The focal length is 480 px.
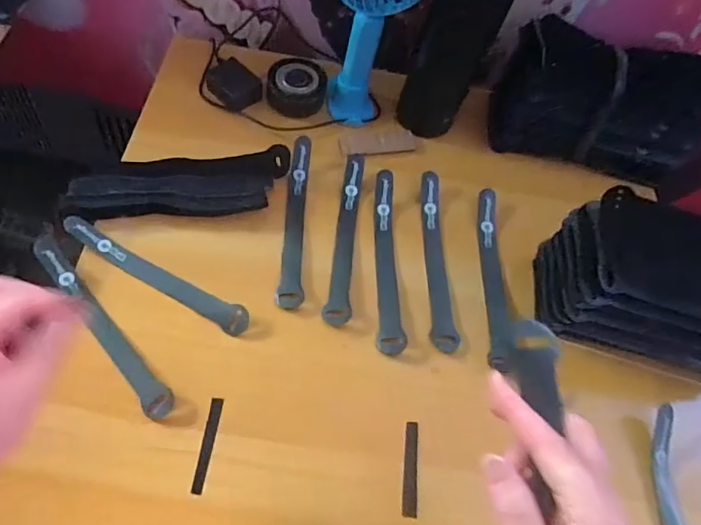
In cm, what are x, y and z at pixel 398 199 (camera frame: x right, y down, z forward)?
(4.9, -6.8, 53.5)

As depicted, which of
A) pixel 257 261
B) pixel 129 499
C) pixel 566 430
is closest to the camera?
pixel 566 430

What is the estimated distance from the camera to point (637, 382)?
525 mm

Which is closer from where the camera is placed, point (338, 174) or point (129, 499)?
point (129, 499)

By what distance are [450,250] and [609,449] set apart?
229 millimetres

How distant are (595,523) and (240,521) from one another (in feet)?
0.784

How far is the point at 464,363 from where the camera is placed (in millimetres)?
445

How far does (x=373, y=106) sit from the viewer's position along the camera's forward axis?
0.613 m

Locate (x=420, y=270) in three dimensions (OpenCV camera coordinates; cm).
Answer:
(6.7, 0.8, 49.6)

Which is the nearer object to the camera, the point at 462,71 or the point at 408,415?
the point at 408,415

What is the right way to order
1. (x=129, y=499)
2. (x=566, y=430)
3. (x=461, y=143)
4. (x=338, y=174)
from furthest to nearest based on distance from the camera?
(x=461, y=143), (x=338, y=174), (x=129, y=499), (x=566, y=430)

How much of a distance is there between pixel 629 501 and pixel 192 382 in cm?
38.1

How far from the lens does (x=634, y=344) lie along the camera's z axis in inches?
18.60

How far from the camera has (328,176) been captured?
0.539 metres

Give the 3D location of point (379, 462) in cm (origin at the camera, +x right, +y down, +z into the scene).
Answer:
(2.2, 16.5, 40.2)

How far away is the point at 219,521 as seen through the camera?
0.350 metres

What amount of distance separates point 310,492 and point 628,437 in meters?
0.295

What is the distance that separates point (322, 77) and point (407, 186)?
0.583ft

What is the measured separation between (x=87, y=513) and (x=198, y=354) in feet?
0.471

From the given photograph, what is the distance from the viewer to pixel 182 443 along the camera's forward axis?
14.33 inches

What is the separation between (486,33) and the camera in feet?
1.729

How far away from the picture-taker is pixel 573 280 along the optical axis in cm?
43.7
